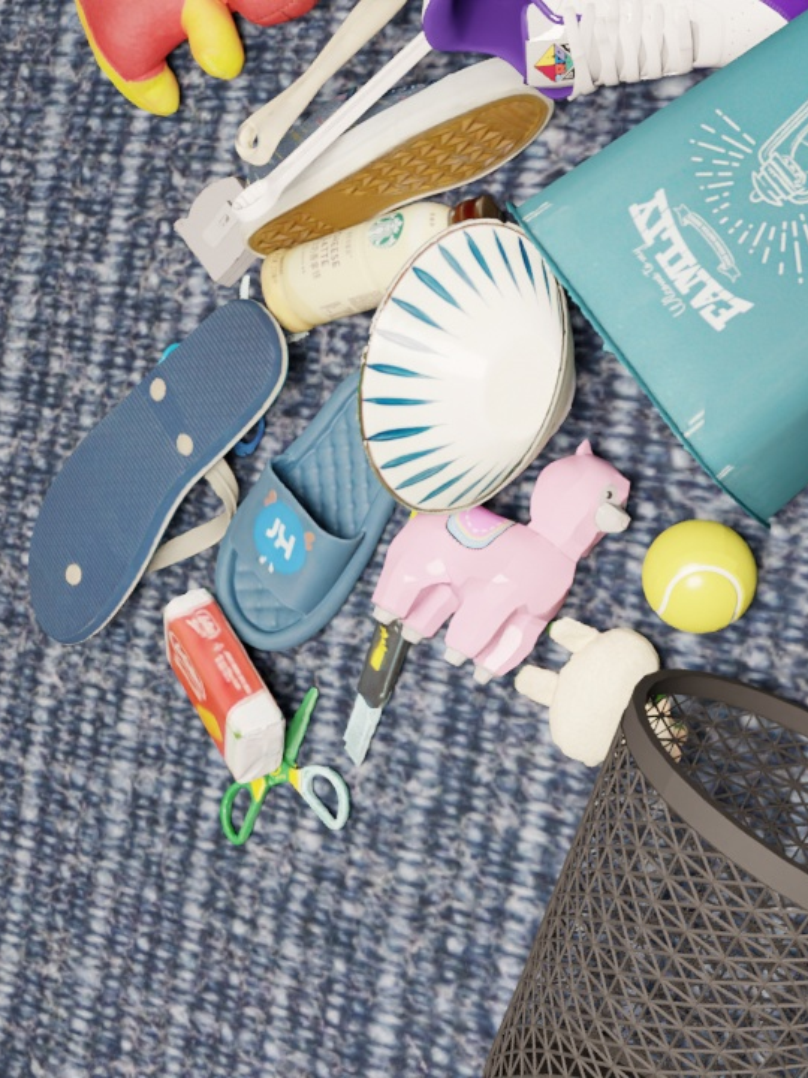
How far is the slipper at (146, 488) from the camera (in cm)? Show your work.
Opposite edges: (263, 306), (33, 615)
Real size across the view ≈ 26.9 cm
Size in the image = √((263 − 33)² + (615 − 306)²) = 385 px
Focal length ≈ 1370 px
Distance from the camera = focal length × real size ÷ size in the image = 1370 × 26.9 ÷ 385 = 95.7 cm
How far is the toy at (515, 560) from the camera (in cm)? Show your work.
Opposite edges: (603, 459), (448, 661)
Real size across the view ≈ 15.5 cm
Size in the image = √((603 − 448)² + (661 − 459)²) = 255 px
Distance from the camera = focal length × real size ÷ size in the image = 1370 × 15.5 ÷ 255 = 83.3 cm
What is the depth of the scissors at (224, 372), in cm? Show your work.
Opposite edges: (155, 435), (283, 331)
Real size across the view ≈ 11.6 cm
Size in the image = √((283 − 155)² + (435 − 331)²) = 165 px
Distance from the camera = focal length × real size ÷ size in the image = 1370 × 11.6 ÷ 165 = 96.3 cm
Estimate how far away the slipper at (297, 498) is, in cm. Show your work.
Opposite edges: (359, 378), (215, 596)
Real size across the view ≈ 17.2 cm
Size in the image = √((359 − 215)² + (596 − 378)²) = 261 px
Distance from the camera = focal length × real size ÷ size in the image = 1370 × 17.2 ÷ 261 = 90.3 cm
